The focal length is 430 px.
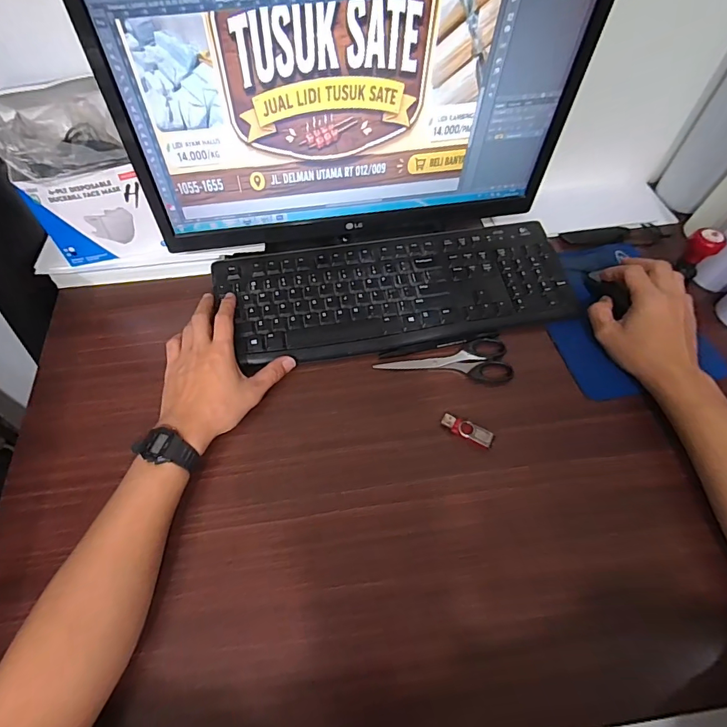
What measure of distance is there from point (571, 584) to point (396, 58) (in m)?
0.48

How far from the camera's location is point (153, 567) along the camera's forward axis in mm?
363

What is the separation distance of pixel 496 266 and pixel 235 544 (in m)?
0.44

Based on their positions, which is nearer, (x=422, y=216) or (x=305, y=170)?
(x=305, y=170)

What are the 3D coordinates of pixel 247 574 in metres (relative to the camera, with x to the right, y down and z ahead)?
(-0.107, 0.188, 0.386)

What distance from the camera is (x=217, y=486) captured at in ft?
1.38

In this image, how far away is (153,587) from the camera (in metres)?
0.36

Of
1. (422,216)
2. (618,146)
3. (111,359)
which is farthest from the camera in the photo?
(618,146)

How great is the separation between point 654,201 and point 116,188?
75.0 centimetres

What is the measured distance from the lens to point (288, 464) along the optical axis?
0.44 metres

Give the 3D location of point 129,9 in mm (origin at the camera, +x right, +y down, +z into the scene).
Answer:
(-178, -269, 296)

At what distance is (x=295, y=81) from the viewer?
1.192 ft

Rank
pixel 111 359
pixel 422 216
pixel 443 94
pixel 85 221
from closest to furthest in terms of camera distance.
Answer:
pixel 443 94 → pixel 85 221 → pixel 111 359 → pixel 422 216

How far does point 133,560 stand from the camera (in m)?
0.35

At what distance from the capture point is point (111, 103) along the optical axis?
0.34 m

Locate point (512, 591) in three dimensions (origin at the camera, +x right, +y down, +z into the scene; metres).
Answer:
(0.123, 0.191, 0.383)

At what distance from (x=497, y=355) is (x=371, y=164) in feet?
0.85

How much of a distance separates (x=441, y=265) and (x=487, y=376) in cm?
15.5

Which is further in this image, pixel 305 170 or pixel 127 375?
pixel 127 375

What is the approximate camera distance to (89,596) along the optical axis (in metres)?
0.32

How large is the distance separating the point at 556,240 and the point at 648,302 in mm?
184

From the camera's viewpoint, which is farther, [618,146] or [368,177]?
[618,146]

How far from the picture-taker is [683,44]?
57.3 centimetres
